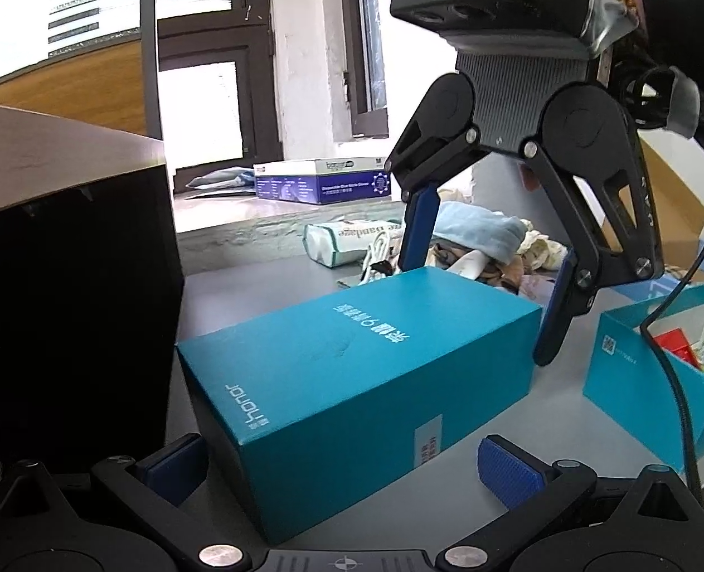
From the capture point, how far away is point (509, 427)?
19.4cm

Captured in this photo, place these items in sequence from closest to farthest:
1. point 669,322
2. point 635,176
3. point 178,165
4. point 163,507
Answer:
1. point 163,507
2. point 635,176
3. point 669,322
4. point 178,165

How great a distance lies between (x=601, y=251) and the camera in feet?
0.480

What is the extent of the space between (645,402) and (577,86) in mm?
152

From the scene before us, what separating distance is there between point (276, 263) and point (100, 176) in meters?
0.343

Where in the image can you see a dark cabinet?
(31,304)

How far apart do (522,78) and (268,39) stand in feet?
4.267

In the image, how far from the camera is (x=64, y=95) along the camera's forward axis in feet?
1.126

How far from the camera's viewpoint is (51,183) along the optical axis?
0.096m

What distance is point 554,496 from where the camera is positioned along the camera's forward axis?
0.239 ft

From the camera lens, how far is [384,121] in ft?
3.098

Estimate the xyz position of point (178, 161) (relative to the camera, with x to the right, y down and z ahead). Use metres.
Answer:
(-0.570, -0.425, 1.265)

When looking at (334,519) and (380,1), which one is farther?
(380,1)

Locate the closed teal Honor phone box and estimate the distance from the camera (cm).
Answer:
(349,371), 15.4 cm

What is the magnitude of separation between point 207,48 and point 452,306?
1.344 meters

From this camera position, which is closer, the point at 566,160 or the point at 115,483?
the point at 115,483

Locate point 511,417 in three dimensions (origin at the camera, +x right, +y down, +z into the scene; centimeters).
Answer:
(8.5, 6.7, 20.1)

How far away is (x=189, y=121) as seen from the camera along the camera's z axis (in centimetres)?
123.6

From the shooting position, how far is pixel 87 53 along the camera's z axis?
338mm
